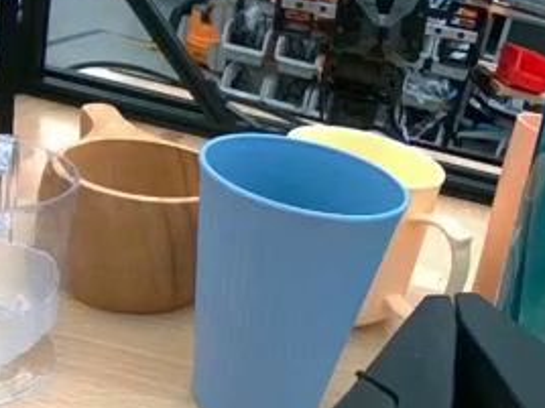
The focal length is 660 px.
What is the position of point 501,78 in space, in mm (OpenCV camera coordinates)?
(809, -447, 2229)

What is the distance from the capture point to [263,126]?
770mm

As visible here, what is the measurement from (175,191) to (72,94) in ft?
1.43

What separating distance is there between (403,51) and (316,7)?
1726 mm

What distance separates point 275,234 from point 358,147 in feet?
0.57

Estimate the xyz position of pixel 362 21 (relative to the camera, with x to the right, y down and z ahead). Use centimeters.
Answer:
(8.3, -16.4, 58.7)

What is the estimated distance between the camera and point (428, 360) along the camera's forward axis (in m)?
0.08

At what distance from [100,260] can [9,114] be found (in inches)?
5.70

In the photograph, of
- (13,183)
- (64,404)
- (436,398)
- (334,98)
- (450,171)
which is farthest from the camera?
(450,171)

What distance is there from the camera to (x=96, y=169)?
370 mm

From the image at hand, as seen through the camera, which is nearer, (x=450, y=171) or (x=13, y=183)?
(x=13, y=183)

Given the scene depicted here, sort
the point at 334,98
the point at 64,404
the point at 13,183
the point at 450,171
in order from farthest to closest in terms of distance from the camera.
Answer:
the point at 450,171
the point at 334,98
the point at 13,183
the point at 64,404

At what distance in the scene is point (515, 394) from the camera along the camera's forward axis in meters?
0.07

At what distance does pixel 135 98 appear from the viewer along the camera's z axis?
0.78 m

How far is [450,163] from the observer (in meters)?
0.80

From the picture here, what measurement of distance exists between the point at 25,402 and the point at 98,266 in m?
0.07

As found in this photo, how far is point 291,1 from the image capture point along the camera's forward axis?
224.0 cm

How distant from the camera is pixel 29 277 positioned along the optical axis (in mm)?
258

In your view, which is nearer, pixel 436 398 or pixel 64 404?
pixel 436 398

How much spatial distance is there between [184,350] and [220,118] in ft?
1.52

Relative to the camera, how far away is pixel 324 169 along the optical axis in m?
0.29

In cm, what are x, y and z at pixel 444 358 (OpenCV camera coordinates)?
(2.1, 1.9, 7.7)

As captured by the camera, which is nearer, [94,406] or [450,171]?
[94,406]
